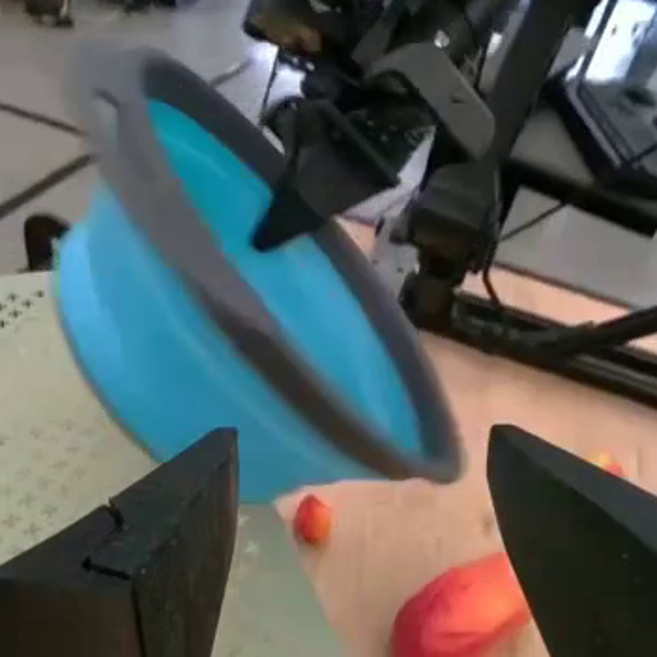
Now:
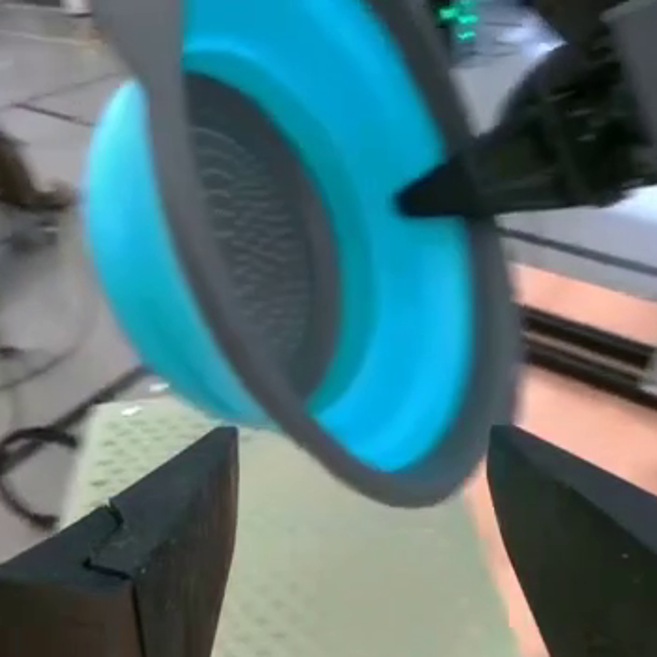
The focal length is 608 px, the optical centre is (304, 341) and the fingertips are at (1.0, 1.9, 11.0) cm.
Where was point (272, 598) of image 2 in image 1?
[21, 497]
